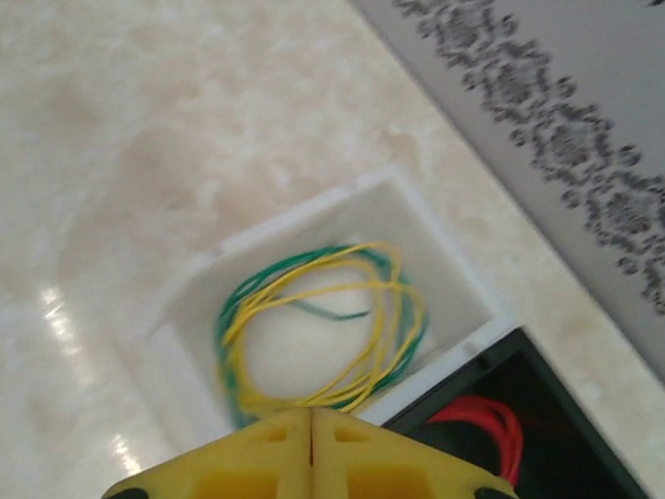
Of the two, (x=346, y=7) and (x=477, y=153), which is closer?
(x=477, y=153)

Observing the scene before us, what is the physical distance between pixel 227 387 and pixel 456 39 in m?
0.308

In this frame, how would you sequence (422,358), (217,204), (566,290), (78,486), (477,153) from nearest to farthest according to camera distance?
(78,486)
(422,358)
(217,204)
(566,290)
(477,153)

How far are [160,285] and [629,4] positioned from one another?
12.82 inches

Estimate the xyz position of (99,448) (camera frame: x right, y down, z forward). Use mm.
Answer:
(-134, 114, 286)

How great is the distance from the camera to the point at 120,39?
1.317 ft

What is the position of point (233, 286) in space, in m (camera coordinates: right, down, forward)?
(-0.060, 0.022, 0.308)

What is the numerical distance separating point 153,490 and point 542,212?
39.8 centimetres

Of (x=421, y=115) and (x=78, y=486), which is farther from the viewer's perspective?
(x=421, y=115)

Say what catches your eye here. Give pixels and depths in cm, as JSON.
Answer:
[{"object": "white bin", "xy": [438, 229], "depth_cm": 30.4}, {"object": "red coil", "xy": [494, 424], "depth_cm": 31.2}]

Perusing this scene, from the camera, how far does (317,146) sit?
15.81 inches

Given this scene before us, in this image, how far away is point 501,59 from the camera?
0.375m

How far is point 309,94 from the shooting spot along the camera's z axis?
1.380 ft

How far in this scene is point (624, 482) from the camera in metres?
0.266

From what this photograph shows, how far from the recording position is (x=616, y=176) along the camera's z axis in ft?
1.130

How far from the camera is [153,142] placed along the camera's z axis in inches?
14.63

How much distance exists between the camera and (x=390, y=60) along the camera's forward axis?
0.455 metres

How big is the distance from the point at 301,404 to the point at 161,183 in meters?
0.182
